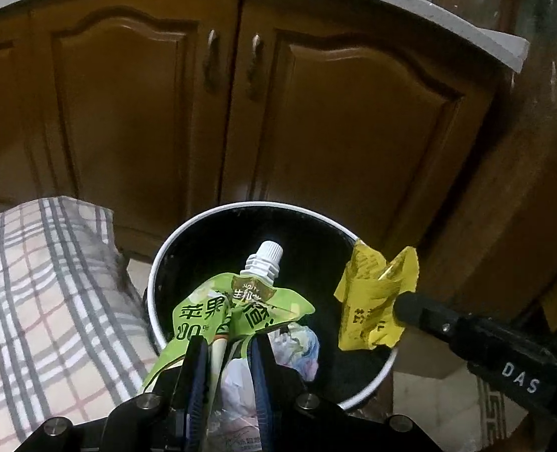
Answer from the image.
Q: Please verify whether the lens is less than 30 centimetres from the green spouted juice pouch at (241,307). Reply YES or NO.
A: YES
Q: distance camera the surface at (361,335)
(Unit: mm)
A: 175 millimetres
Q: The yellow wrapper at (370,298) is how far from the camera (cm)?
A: 17.2 centimetres
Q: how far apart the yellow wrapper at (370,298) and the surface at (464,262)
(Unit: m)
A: 0.537 metres
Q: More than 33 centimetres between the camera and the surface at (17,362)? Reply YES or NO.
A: NO
